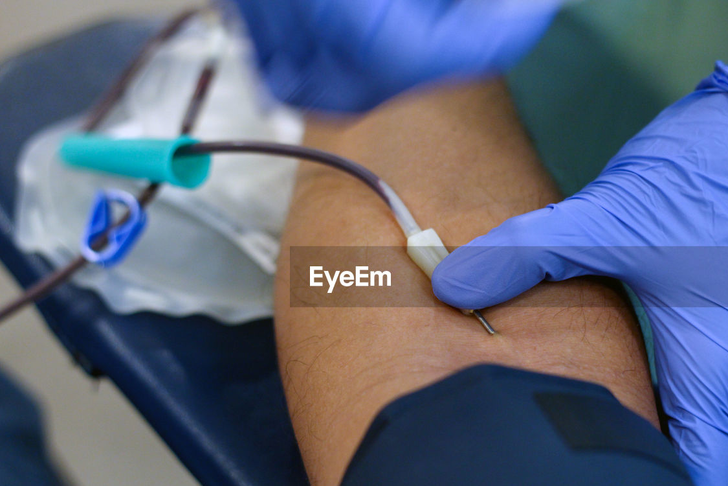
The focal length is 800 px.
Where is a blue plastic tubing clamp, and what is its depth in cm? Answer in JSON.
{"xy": [115, 234], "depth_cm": 30.5}
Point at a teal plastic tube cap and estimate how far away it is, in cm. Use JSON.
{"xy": [138, 159], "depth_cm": 28.9}
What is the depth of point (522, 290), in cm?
24.8
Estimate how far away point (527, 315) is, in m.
0.248
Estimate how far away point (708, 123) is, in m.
0.259
